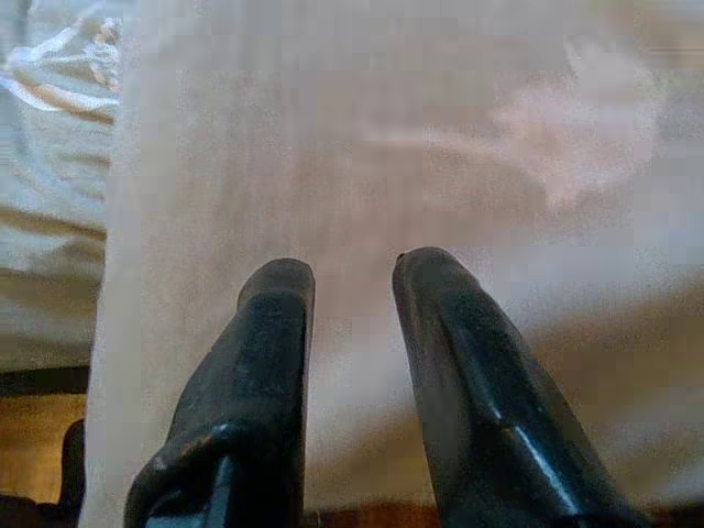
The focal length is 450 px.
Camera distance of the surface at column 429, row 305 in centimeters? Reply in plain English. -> It's 7.6 cm away.
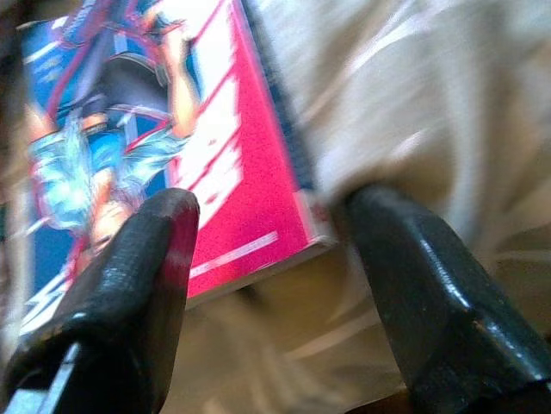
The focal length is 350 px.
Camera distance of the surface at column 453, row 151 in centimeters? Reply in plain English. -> It's 8.7 cm away.
